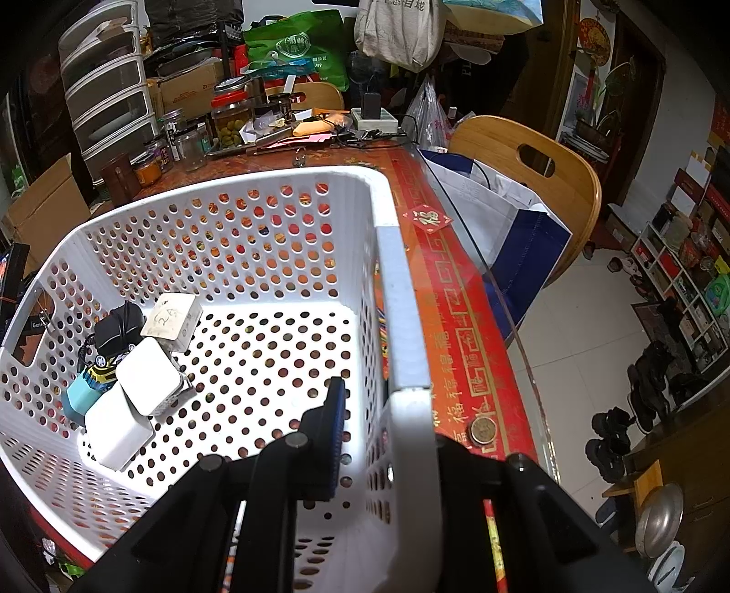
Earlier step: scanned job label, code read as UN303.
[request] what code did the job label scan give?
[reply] The job label scan read UN303.
[request] What's the distance to the basket at x=402, y=319 from the camera position (cm)? Return JSON.
[reply] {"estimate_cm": 9.0}
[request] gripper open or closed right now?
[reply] Open, jaws apart
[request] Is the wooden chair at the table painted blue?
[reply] No, the chair is a light natural wood colour.
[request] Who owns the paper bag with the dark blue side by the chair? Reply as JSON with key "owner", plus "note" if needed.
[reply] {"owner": null, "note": "can't tell who owns the bag from a photo"}
